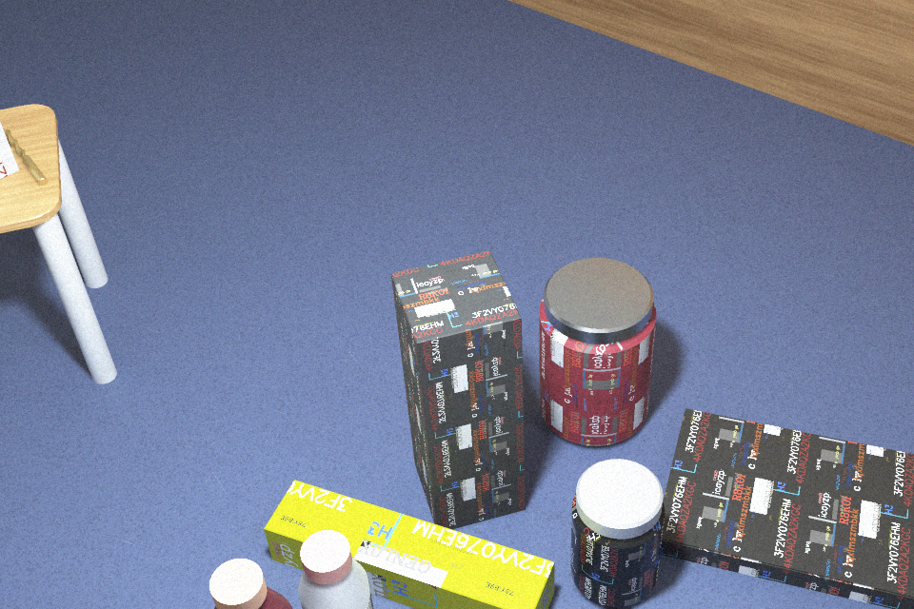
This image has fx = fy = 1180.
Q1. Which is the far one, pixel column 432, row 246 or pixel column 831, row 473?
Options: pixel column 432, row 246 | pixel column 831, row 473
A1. pixel column 432, row 246

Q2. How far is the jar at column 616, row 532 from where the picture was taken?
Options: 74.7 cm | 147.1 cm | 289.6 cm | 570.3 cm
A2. 74.7 cm

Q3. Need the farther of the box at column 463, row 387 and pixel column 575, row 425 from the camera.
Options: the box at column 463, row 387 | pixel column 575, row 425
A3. pixel column 575, row 425

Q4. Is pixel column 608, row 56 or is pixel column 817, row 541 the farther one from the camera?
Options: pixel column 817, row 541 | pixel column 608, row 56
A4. pixel column 608, row 56

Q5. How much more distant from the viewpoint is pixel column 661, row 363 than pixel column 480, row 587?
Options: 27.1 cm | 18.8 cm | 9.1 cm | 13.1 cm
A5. 18.8 cm

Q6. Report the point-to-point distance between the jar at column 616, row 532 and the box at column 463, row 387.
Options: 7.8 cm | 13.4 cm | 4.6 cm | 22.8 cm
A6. 13.4 cm

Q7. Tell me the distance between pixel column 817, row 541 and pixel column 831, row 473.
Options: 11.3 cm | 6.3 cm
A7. 6.3 cm

